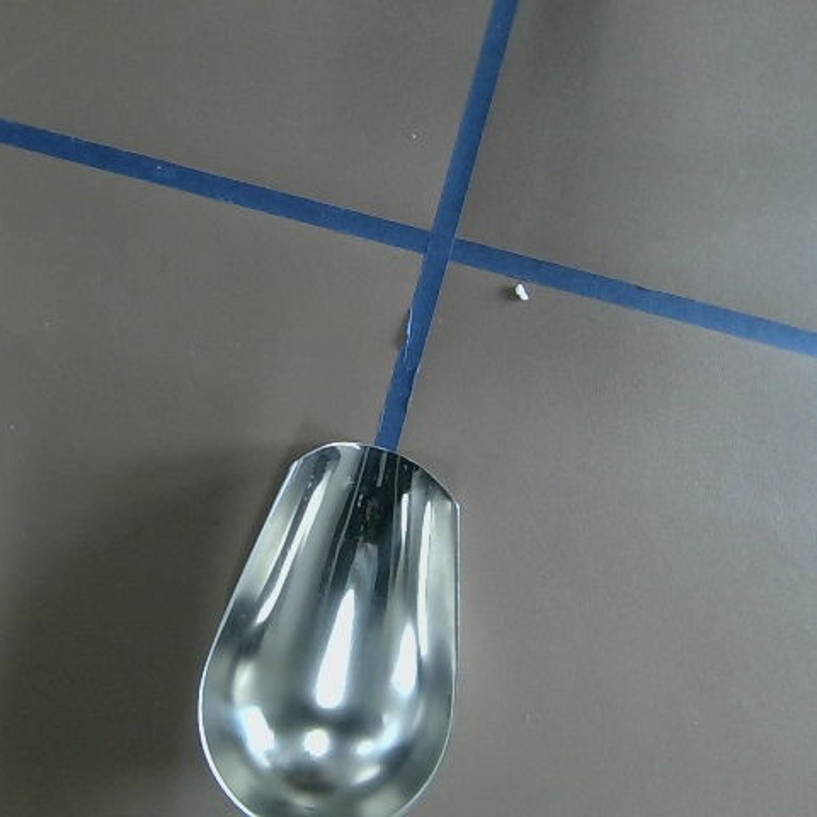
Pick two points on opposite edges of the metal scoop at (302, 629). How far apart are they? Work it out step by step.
Actual size ≈ 9.6 cm
Edge pixels: (219, 626), (454, 636)
Apparent size = sqrt((454 - 219)^2 + (636 - 626)^2) = 235 px
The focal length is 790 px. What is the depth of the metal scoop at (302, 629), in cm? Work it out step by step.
Depth = focal length * actual size / apparent size = 790 * 9.6 / 235 = 32.3 cm
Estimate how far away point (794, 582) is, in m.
0.342
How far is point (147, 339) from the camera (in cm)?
33.6
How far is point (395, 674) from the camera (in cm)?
31.6
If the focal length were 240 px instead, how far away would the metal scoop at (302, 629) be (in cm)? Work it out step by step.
Depth = focal length * actual size / apparent size = 240 * 9.6 / 235 = 9.8 cm
